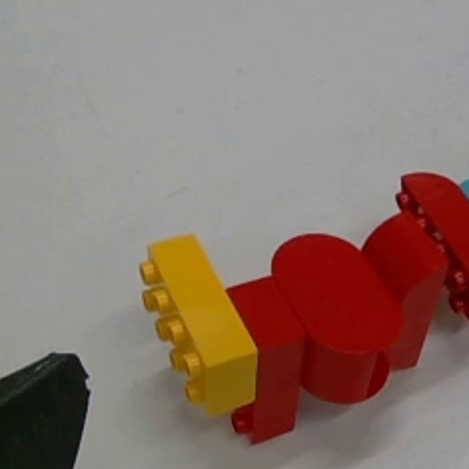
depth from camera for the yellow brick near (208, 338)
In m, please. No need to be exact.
0.27 m.

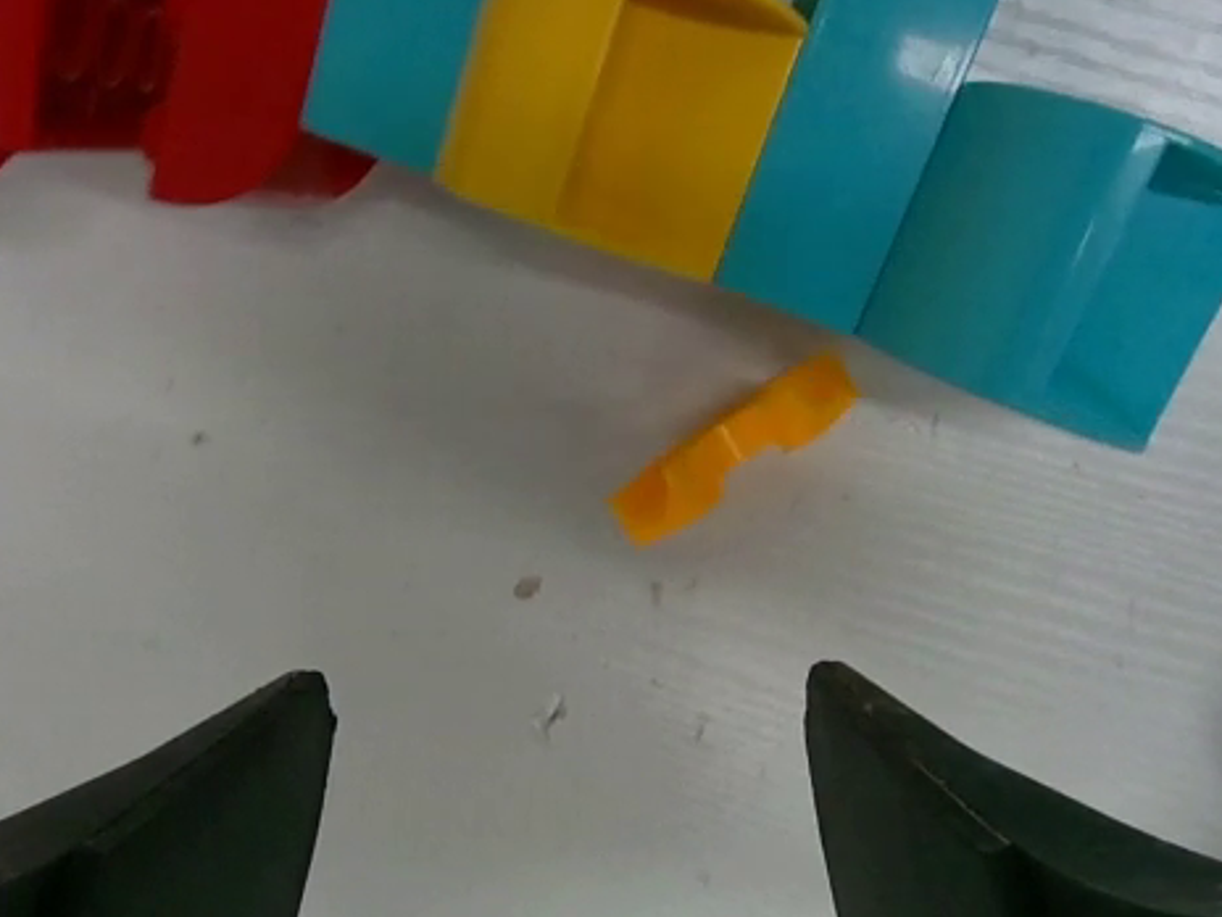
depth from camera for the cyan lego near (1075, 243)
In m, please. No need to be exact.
0.11 m.

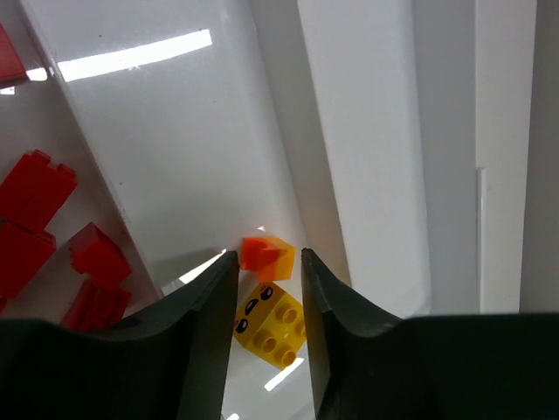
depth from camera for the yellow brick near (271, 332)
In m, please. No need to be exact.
0.16 m.

